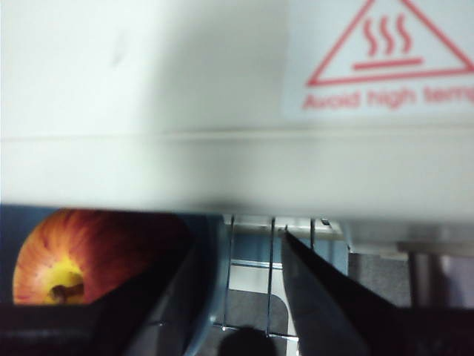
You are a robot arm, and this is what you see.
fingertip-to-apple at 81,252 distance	0.061 metres
